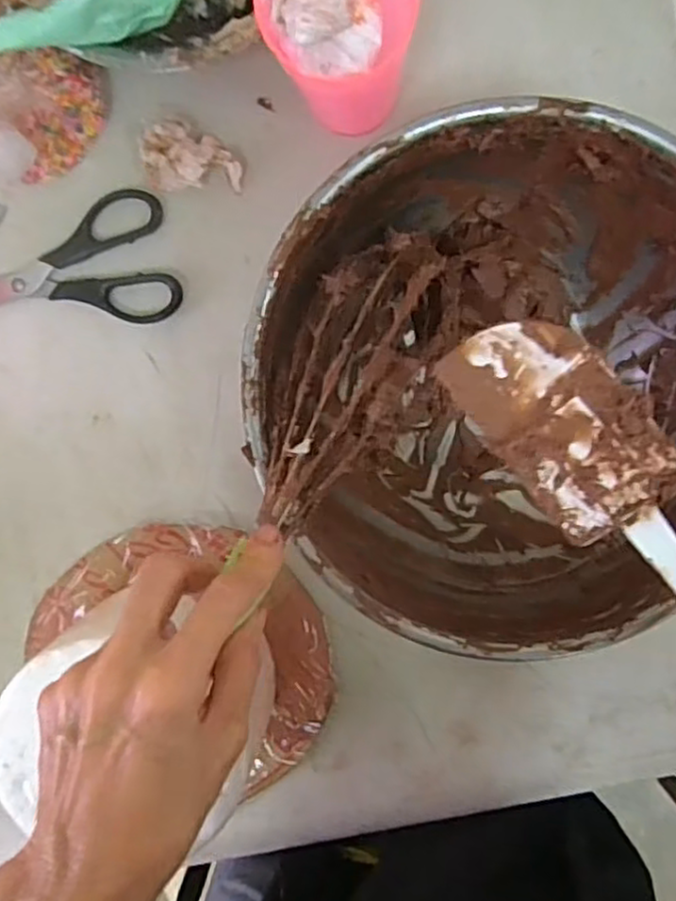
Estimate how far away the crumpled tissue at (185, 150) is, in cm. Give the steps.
Edge pixels: (140, 159), (242, 159)
Actual size ≈ 5.6 cm
Size in the image = 242 − 140 = 102 px
Focal length ≈ 700 px
Depth = focal length × actual size ÷ size in the image = 700 × 5.6 ÷ 102 = 38.4 cm
